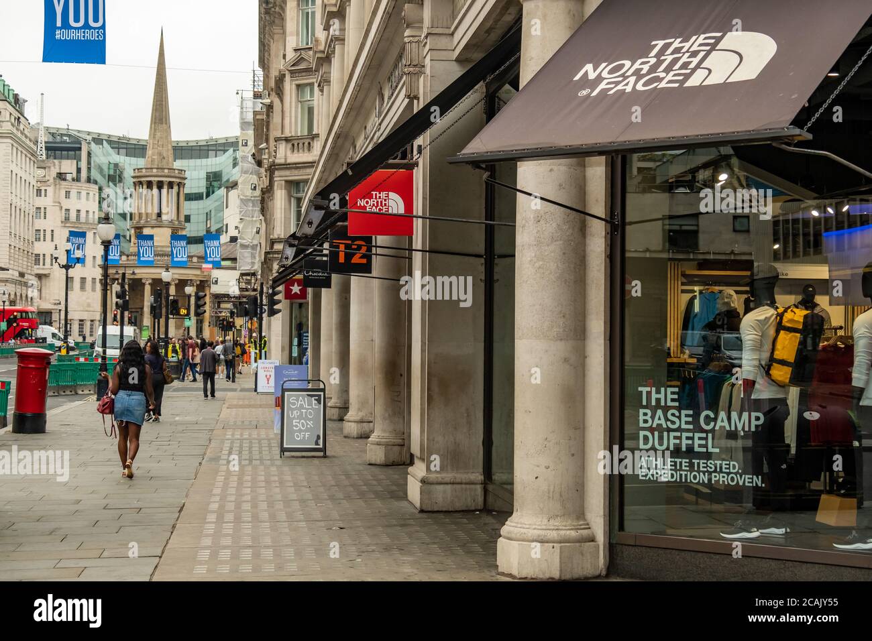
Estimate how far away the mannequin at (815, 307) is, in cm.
821.1
